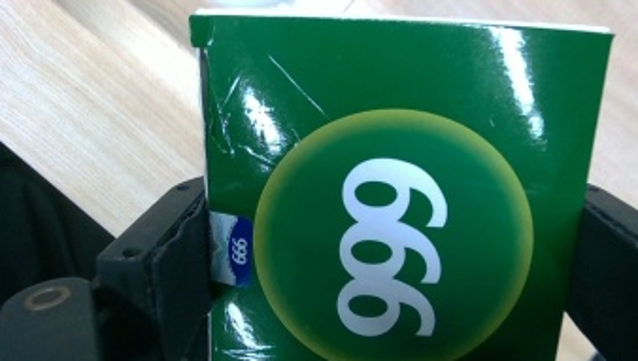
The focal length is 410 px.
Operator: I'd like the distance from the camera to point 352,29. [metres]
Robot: 0.073 metres
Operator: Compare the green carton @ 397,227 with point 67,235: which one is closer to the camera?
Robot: the green carton @ 397,227
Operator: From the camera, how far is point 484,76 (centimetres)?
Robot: 7.3 centimetres
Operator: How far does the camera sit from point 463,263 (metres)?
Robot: 0.081 metres
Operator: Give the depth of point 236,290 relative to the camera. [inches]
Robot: 3.4 inches
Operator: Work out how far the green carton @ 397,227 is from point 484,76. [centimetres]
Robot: 3.3 centimetres
